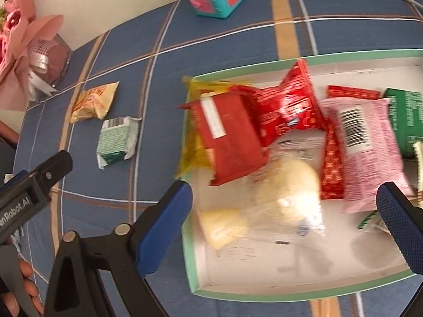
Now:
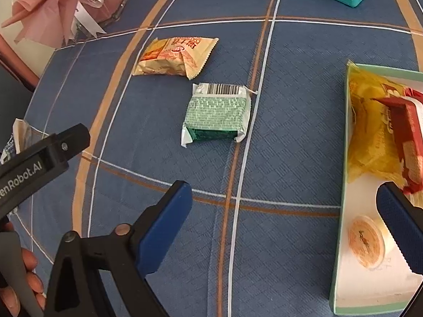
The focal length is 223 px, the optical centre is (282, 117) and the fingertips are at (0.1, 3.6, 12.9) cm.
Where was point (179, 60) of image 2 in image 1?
[92, 106]
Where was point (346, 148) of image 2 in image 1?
[183, 150]
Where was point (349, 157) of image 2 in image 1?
[185, 156]
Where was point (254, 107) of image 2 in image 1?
[140, 130]
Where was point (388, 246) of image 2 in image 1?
[227, 235]
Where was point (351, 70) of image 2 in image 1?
[192, 83]
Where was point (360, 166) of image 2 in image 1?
[194, 163]
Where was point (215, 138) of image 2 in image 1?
[119, 159]
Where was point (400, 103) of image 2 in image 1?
[192, 104]
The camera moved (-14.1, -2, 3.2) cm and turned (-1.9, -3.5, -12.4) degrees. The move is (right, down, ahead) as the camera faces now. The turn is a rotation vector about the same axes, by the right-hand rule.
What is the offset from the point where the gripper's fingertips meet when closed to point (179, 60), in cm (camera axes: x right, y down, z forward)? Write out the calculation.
Match in image 1: (92, 106)
Lens distortion: too large to triangulate
Estimated depth: about 22.4 cm
Right of the camera: about -11.5 cm
Down from the camera: about -6.3 cm
From the fingertips = (right, down, depth) - fingertips = (-11.5, -6.3, 22.4) - (0.1, 3.6, 12.9) = (-11.6, -9.9, 9.5) cm
Between the fingers? no
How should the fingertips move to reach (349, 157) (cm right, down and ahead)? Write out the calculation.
Match in image 1: (185, 156)
Lens distortion: too large to triangulate
Estimated depth: about 17.1 cm
Right of the camera: about 5.4 cm
Down from the camera: about 3.2 cm
From the fingertips = (right, down, depth) - fingertips = (5.4, 3.2, 17.1) - (0.1, 3.6, 12.9) = (5.3, -0.4, 4.2) cm
Between the fingers? no
